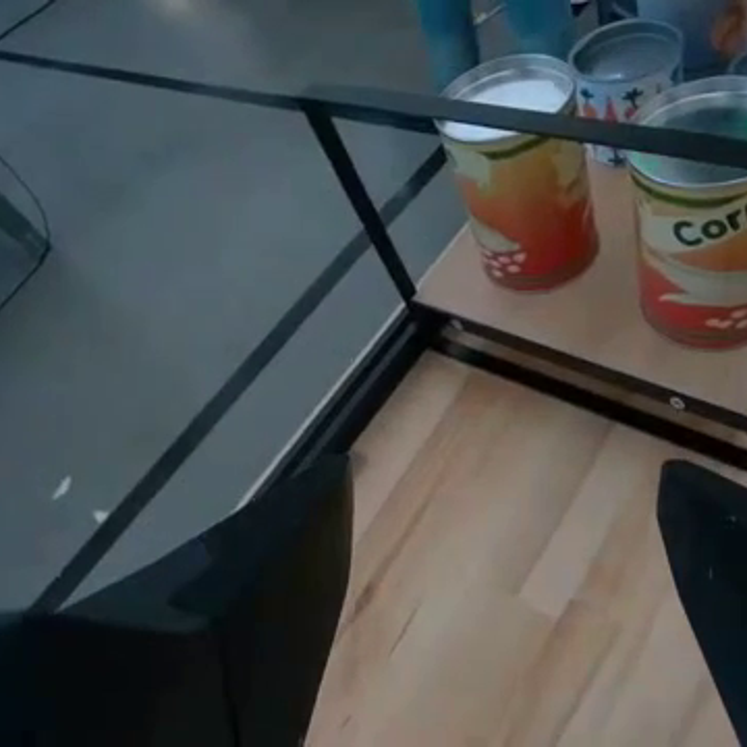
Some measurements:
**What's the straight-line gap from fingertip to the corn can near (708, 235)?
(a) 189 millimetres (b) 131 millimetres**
a

